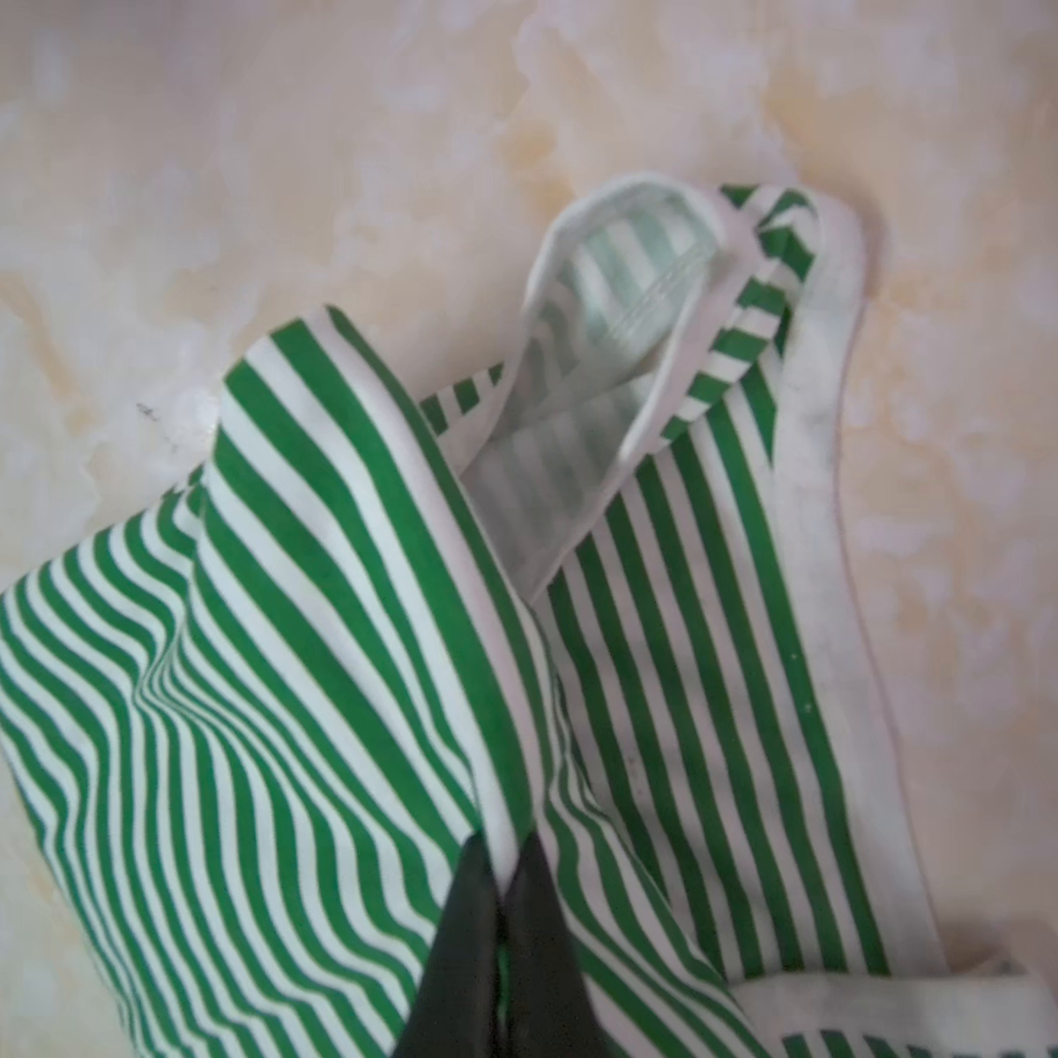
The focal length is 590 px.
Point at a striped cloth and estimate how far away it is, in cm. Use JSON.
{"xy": [494, 611], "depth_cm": 9.1}
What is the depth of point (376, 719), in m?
0.110
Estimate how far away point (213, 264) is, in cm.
15.4
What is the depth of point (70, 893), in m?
0.180
